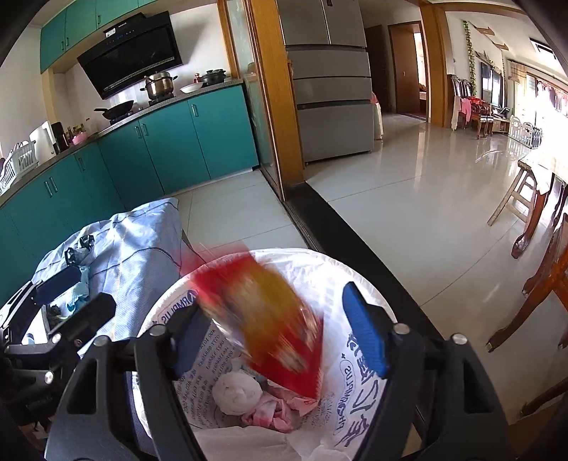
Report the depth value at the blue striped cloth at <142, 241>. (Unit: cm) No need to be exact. 34 cm
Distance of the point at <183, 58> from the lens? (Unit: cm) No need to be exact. 145 cm
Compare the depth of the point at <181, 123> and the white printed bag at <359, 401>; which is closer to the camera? The white printed bag at <359, 401>
